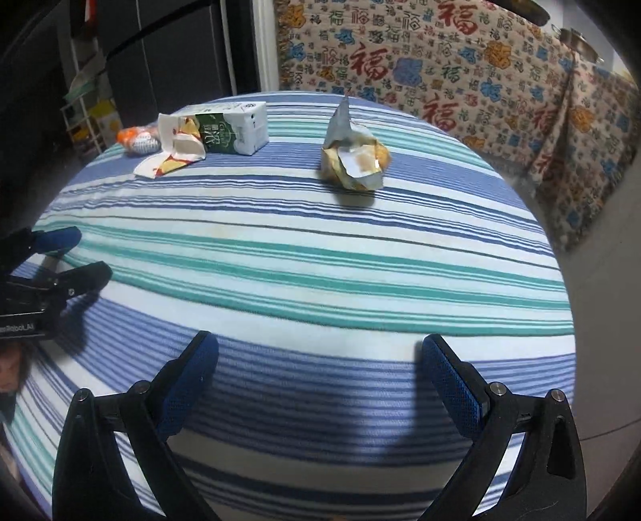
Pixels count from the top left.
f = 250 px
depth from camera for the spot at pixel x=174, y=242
152 millimeters
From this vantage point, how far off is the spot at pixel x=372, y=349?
112 millimeters
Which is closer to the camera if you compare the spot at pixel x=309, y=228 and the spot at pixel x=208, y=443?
the spot at pixel x=208, y=443
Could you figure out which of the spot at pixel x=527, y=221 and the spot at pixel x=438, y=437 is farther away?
the spot at pixel x=527, y=221
